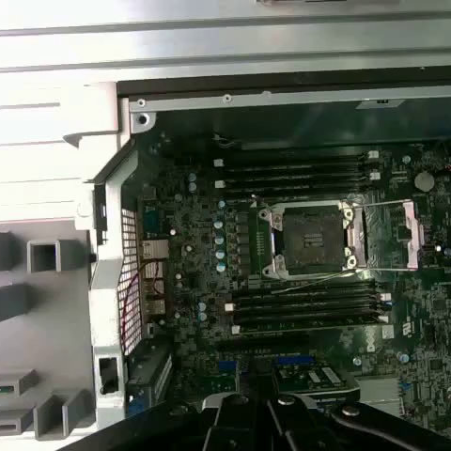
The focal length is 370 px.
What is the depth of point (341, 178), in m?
0.36
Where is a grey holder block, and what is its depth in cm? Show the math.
Position in the image: (57, 256)
Opposite edges: (27, 256), (84, 256)
Size in pixels = 84 - 27 = 57 px
Real size ≈ 5.3 cm
Depth = focal length × real size / size in pixels = 370 × 5.3 / 57 = 34.4 cm
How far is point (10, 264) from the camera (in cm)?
36.9
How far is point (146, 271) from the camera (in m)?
0.33
